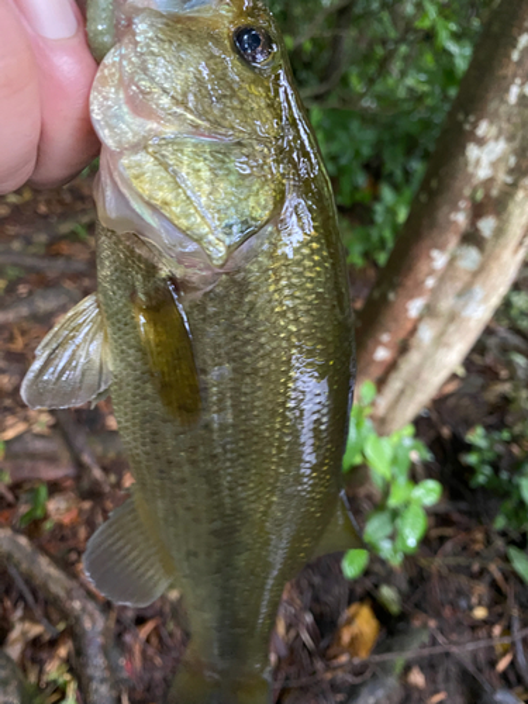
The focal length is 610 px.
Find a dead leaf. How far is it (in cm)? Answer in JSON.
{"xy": [356, 632], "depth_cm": 69.0}
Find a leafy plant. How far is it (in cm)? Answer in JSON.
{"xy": [392, 486], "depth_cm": 67.0}
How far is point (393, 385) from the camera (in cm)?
70.6
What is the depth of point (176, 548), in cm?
43.1
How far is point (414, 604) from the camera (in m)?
0.719
